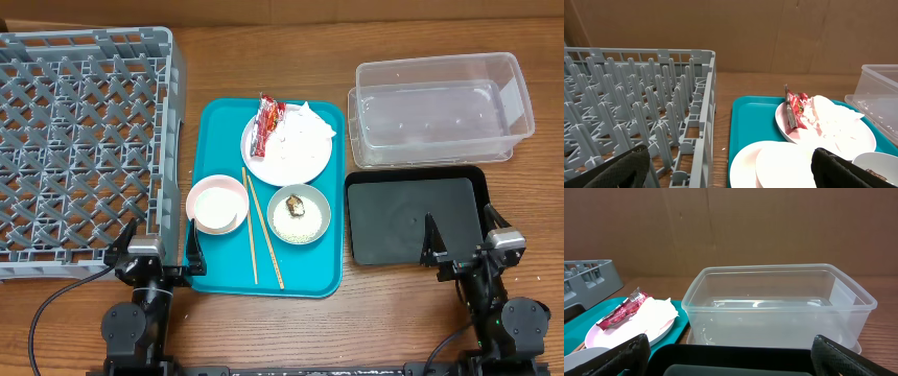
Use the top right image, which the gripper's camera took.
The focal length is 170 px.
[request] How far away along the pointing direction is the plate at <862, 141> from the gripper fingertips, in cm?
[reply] 18.1cm
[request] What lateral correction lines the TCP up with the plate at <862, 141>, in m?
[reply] 0.253m right
